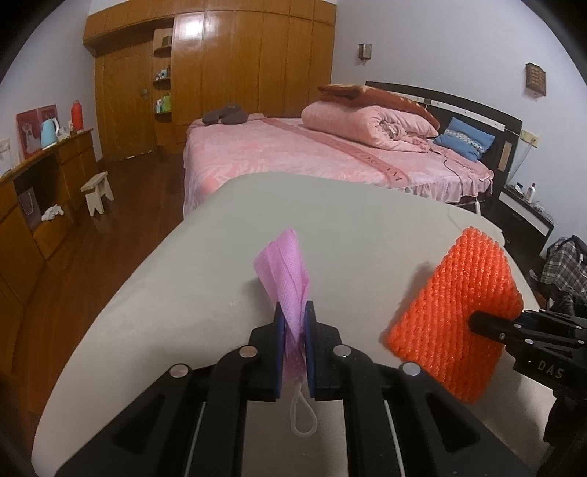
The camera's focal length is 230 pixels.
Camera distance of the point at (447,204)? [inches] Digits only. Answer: 15.0
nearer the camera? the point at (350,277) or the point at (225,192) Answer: point at (350,277)
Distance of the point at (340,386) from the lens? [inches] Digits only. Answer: 2.5
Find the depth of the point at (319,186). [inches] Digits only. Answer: 14.7
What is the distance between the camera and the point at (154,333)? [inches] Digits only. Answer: 5.8
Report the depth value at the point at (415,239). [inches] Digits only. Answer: 10.8
